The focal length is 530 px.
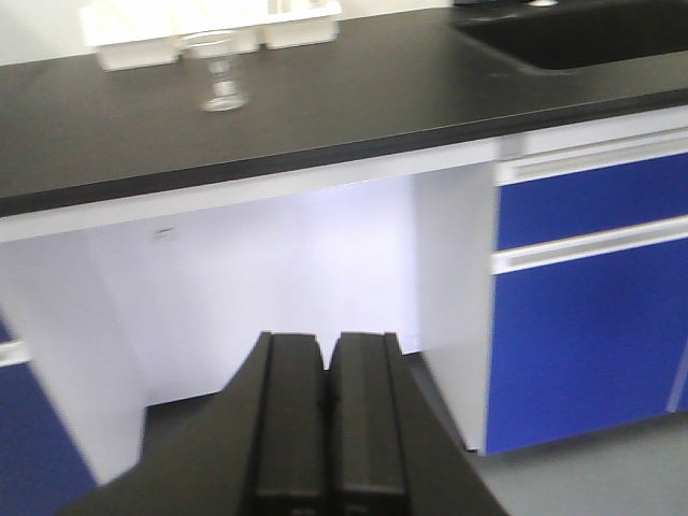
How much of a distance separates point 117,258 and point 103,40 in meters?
0.418

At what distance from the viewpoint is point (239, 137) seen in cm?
67.0

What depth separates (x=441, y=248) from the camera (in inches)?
38.39

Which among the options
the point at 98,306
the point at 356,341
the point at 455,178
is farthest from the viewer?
the point at 98,306

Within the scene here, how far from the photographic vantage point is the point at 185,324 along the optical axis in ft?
3.876

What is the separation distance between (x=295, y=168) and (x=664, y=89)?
0.461 meters

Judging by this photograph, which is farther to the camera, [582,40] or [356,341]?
[582,40]

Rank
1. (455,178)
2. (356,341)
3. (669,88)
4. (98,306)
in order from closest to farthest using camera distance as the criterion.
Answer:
(356,341) < (669,88) < (455,178) < (98,306)

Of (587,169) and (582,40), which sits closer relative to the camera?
(587,169)

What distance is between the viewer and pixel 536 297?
0.790 m

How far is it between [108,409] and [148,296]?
0.242 m

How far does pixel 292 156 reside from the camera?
0.620m

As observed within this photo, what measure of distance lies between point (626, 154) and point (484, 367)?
1.281 ft

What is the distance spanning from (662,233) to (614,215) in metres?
0.100

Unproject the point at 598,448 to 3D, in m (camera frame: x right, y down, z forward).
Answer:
(0.551, 0.446, 1.106)

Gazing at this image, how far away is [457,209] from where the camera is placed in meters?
0.850

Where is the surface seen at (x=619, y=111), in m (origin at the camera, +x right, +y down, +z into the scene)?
(0.351, -0.149, 0.652)

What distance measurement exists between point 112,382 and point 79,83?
562 millimetres

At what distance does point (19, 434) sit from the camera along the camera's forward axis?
0.808 meters

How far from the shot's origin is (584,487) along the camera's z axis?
40.71 inches

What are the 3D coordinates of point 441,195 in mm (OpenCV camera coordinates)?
(188, -66, 912)

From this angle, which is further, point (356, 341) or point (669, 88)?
point (669, 88)

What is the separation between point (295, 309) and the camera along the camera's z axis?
1207 mm
